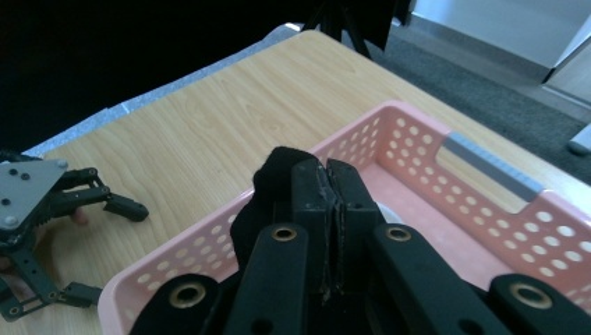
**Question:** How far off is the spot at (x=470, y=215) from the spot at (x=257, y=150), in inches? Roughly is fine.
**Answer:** 9 in

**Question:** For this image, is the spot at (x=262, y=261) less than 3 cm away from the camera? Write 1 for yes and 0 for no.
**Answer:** 0

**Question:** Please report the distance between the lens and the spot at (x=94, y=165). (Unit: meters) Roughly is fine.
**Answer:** 0.37 m

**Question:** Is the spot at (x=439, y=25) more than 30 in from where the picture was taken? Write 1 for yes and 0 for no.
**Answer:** 1

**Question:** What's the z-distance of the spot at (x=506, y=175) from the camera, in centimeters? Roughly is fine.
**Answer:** 23 cm

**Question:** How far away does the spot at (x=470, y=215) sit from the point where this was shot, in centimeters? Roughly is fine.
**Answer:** 28 cm

